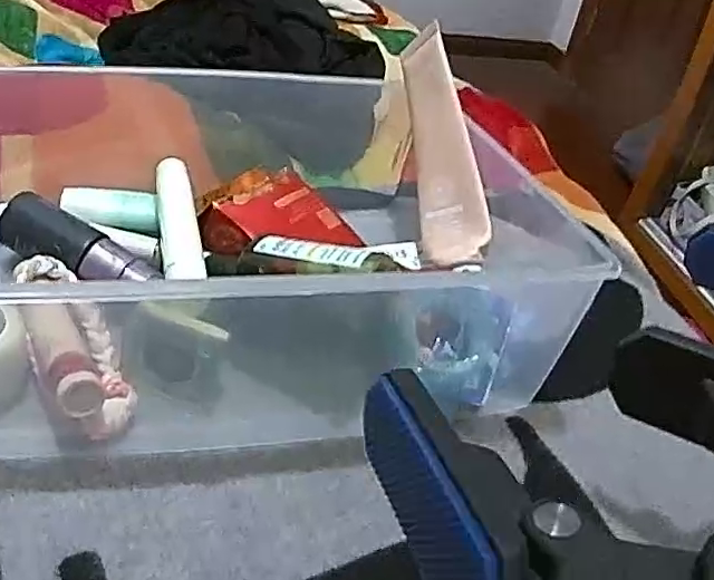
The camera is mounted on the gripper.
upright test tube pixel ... Not in this picture
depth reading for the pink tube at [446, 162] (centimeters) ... 31.0
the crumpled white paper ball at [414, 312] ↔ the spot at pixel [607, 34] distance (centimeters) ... Not in frame
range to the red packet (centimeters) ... 30.0
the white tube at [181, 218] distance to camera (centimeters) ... 26.5
